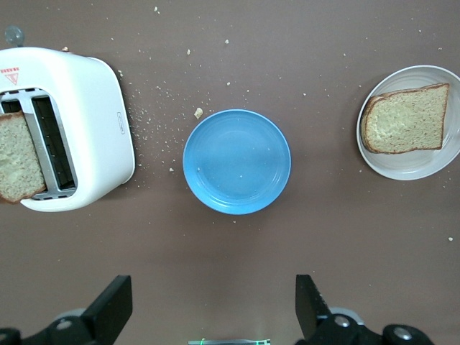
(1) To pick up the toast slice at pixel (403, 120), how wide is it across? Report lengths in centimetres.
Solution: 14.1 centimetres.
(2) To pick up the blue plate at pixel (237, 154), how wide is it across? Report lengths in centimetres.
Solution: 19.7 centimetres.
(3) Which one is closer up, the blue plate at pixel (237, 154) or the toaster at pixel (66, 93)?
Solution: The toaster.
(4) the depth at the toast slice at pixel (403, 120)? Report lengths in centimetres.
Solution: 47.9 centimetres.
